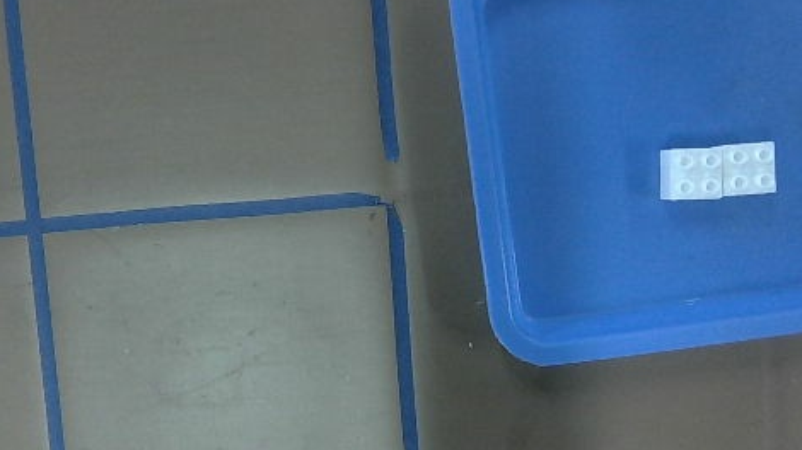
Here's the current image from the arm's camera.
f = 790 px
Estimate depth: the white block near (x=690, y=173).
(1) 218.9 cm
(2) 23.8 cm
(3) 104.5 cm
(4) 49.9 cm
4
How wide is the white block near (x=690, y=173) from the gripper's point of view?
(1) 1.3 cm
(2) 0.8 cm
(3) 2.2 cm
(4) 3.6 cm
4
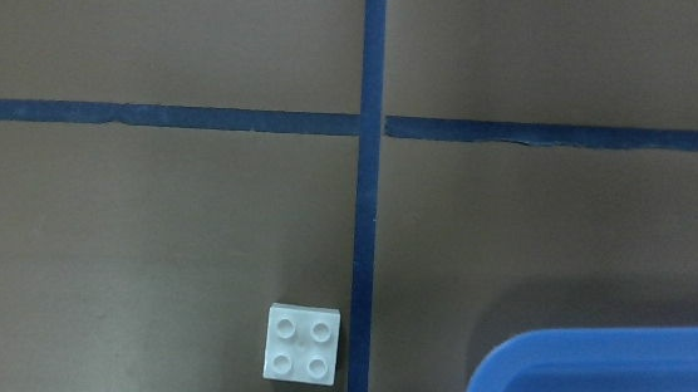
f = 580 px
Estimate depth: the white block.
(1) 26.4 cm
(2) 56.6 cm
1
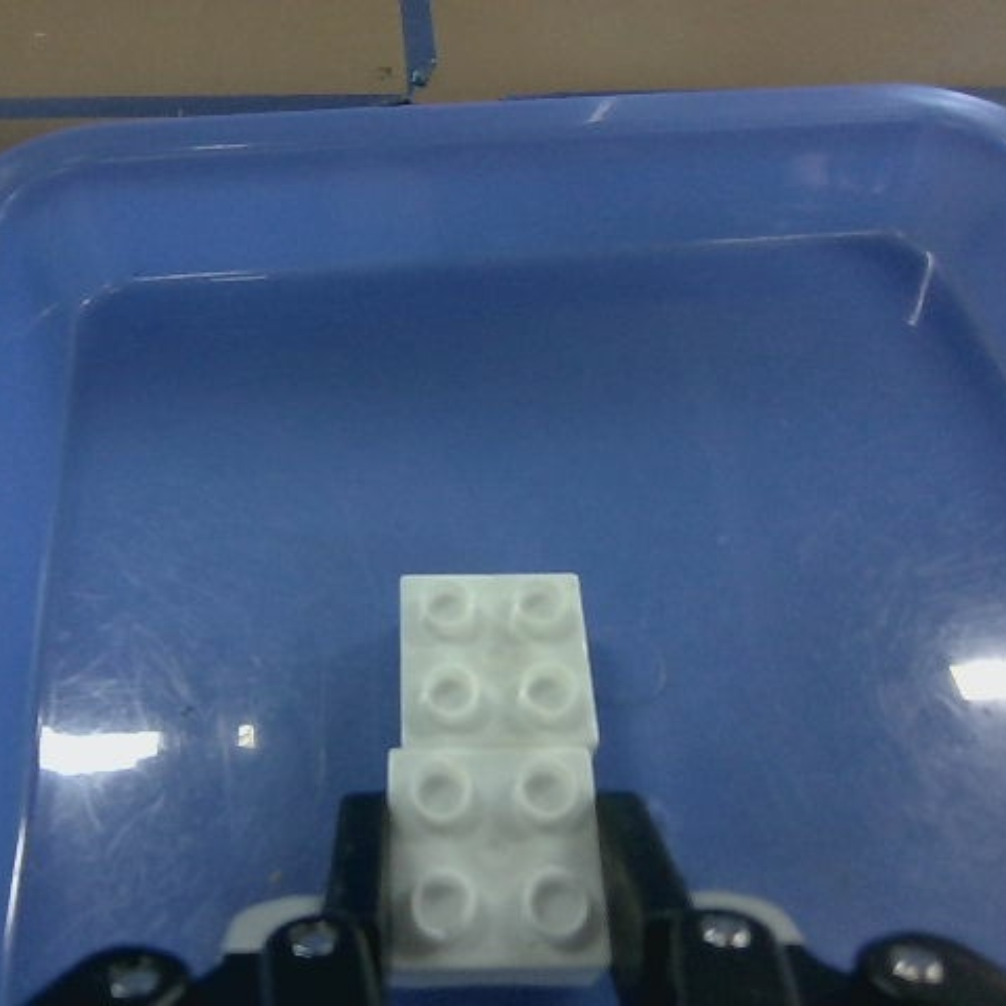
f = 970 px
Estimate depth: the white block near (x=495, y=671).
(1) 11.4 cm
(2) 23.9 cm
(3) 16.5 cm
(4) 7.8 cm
3
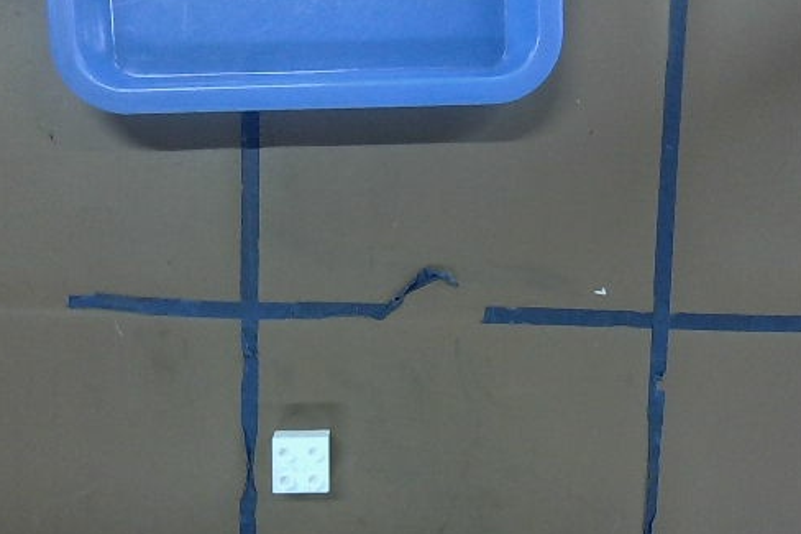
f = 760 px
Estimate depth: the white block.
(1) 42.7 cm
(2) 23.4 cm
1
